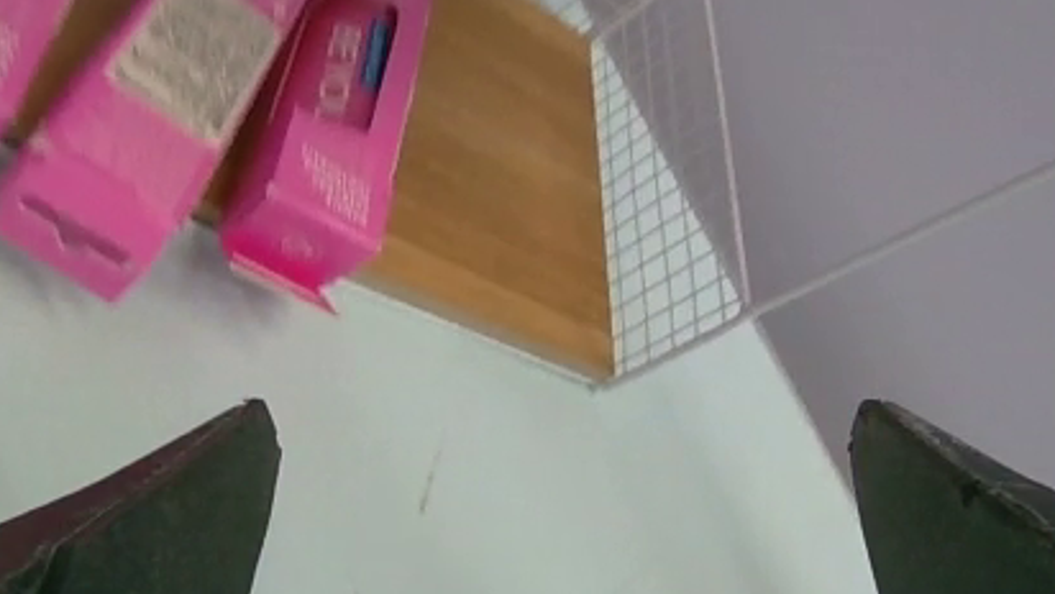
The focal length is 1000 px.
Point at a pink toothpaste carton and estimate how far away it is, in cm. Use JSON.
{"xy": [308, 218], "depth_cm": 28.7}
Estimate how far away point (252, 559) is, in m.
0.142
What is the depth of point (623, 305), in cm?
44.4
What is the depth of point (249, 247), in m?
0.293
